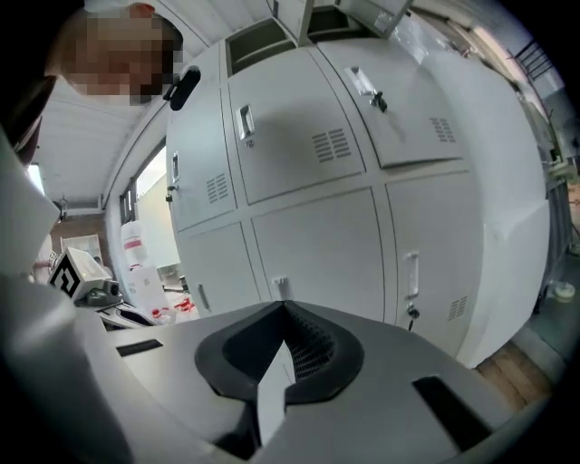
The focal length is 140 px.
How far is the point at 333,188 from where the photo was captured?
0.256 meters

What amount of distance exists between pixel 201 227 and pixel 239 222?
135mm

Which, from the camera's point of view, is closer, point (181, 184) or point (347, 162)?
point (347, 162)

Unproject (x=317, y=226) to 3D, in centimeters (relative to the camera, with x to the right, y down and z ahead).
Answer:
(6.4, -1.3, 27.3)

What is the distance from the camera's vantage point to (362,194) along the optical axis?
0.243 meters

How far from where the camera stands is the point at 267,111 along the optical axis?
26.7 cm

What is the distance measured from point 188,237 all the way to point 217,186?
0.193 m

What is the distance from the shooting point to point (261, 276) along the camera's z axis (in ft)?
1.048

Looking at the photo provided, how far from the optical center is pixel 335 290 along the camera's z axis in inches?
10.86

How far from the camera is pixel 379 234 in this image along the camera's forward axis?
242 millimetres

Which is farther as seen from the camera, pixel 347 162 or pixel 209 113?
pixel 209 113

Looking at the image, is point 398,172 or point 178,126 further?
point 178,126

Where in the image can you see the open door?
(408,118)

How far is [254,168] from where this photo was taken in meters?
0.294

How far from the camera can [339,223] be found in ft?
0.857

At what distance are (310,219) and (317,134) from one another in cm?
18.3

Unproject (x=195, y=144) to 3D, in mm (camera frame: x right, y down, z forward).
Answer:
(-282, -273, 335)

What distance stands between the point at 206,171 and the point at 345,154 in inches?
13.95
